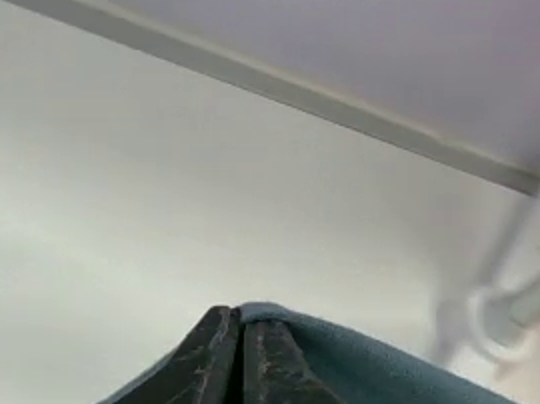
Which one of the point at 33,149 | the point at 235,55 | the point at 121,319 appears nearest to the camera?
the point at 121,319

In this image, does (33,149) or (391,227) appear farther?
(391,227)

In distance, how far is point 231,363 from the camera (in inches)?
4.78

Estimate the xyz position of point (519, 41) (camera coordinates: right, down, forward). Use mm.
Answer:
(176, -114, 558)

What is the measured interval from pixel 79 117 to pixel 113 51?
6.5cm

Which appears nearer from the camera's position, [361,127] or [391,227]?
[391,227]

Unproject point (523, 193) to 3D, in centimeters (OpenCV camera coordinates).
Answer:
(20.3, -0.7, 62.8)

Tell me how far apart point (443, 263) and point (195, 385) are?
469 millimetres

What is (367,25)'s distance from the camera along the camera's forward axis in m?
0.557

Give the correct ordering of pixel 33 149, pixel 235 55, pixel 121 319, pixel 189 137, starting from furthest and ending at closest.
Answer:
pixel 235 55
pixel 189 137
pixel 33 149
pixel 121 319

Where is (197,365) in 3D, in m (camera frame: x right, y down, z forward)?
(-0.010, 0.023, 0.110)

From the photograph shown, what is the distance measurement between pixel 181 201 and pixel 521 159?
30.5 cm

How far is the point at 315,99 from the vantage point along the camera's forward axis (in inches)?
23.38

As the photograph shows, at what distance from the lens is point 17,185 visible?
45.6 centimetres

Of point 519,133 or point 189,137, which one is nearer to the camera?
point 189,137

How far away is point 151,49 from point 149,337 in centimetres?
22.1

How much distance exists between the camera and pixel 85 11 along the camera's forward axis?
55.3cm

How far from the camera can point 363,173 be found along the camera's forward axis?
1.867 ft

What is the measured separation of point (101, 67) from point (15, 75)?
2.29 inches

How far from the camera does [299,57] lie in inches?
23.03

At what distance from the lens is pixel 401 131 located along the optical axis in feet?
2.007

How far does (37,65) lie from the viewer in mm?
510

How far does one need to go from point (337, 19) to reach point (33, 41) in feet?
0.681
